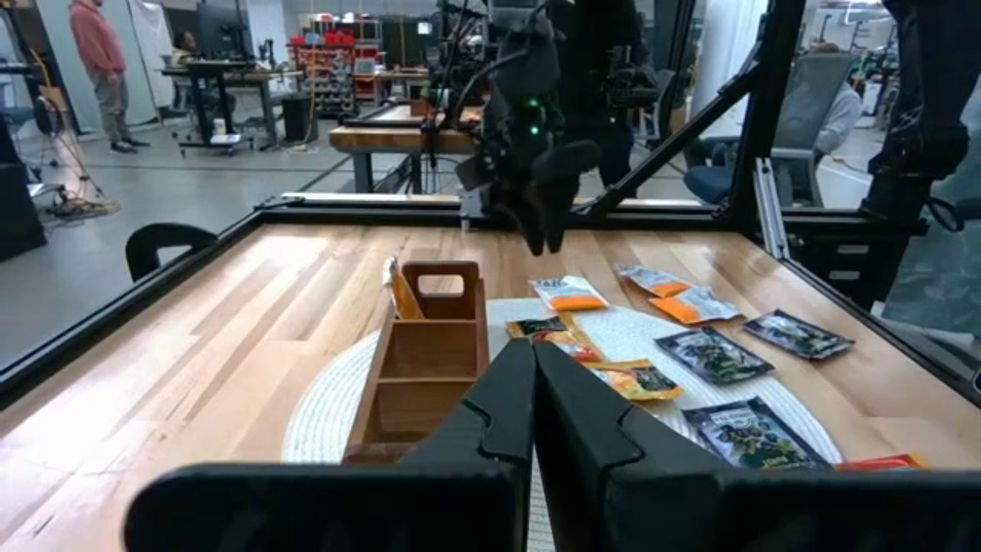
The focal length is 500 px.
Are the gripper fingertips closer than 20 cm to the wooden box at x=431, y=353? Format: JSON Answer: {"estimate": false}
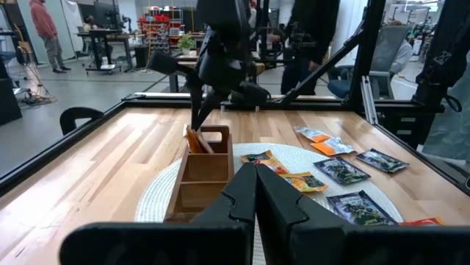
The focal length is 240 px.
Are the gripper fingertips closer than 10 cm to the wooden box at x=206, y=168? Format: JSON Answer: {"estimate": false}
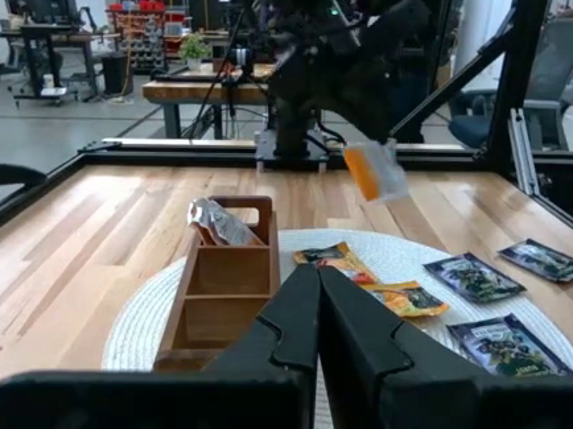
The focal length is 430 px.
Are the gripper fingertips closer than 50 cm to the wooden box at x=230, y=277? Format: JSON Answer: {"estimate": true}
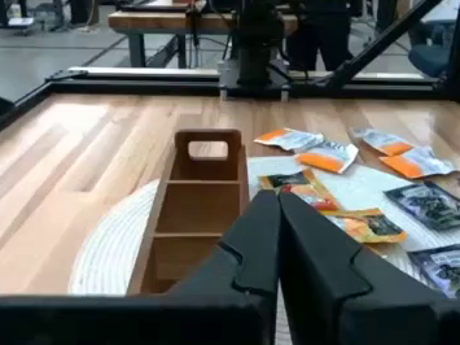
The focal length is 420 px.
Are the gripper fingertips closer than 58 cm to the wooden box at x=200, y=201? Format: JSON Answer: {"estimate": true}
